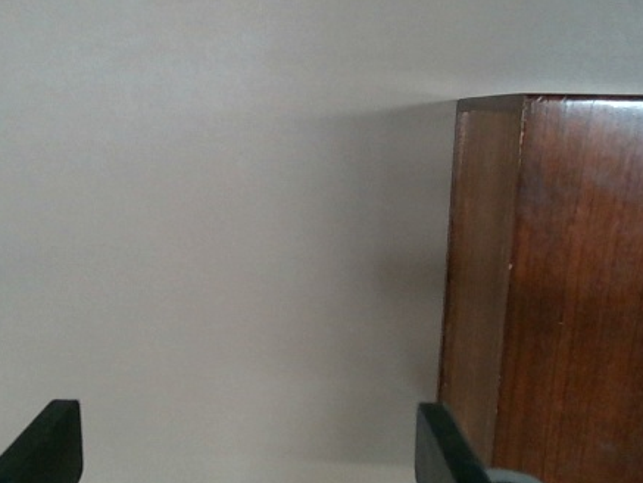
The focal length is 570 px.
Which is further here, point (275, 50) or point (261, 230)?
point (261, 230)

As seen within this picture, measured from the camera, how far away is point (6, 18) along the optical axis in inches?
22.29

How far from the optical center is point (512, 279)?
39.4cm

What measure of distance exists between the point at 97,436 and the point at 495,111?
56.7 centimetres

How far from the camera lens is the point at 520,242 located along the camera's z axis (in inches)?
15.25

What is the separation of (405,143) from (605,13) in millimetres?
223

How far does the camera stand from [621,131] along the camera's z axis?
14.54 inches

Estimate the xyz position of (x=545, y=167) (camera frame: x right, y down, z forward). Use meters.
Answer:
(0.144, -0.048, 0.376)

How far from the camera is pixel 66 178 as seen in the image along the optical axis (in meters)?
0.602

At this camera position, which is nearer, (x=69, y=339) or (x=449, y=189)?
(x=449, y=189)

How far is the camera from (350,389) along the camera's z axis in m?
0.644

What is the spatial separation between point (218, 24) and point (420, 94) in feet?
0.707

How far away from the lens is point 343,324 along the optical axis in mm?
628

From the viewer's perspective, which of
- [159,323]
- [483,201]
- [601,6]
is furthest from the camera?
[159,323]

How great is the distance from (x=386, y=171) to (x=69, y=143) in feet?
1.113

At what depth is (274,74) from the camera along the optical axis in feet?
1.876

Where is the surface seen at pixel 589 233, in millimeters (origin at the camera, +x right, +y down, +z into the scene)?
(175, -6, 384)

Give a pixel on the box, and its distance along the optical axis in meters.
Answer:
(604,301), 0.394 meters
